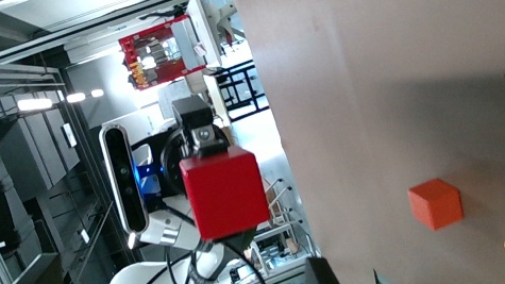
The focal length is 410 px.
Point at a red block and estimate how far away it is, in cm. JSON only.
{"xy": [436, 199], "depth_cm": 56.6}
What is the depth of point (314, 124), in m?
1.110
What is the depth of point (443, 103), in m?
0.532
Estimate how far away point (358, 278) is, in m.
1.220
